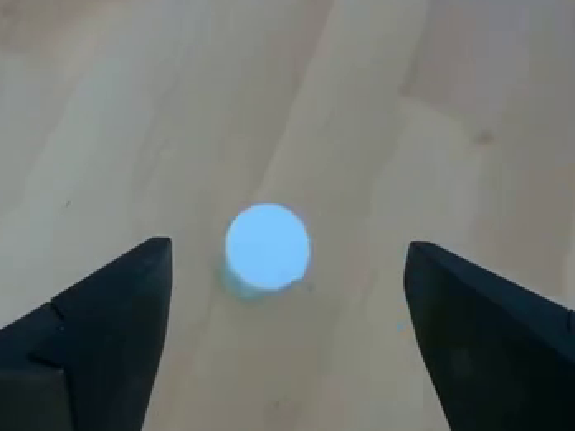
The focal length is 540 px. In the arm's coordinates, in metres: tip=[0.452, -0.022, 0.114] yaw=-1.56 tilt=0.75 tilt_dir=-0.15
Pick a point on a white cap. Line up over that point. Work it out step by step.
White cap: pixel (268, 243)
Spot straight below the gripper: (230, 329)
Error right in the picture ~ 0.004 m
Error up in the picture ~ 0.019 m
Picture right, in the arm's axes = (cos(yaw), sin(yaw)) = (cos(-1.56), sin(-1.56)) = (0.011, -1.000)
Picture up, in the arm's axes = (-sin(yaw), cos(yaw)) = (1.000, 0.011)
Move = error right * picture right + error up * picture up = 0.004 * (0.011, -1.000) + 0.019 * (1.000, 0.011) = (0.019, -0.004) m
New position = tip + move = (0.452, -0.022) + (0.019, -0.004) = (0.471, -0.026) m
Distance to move = sqrt(0.019**2 + (-0.004)**2) = 0.019 m
Already lined up (within 0.02 m)? 0.019 < 0.02, so yes
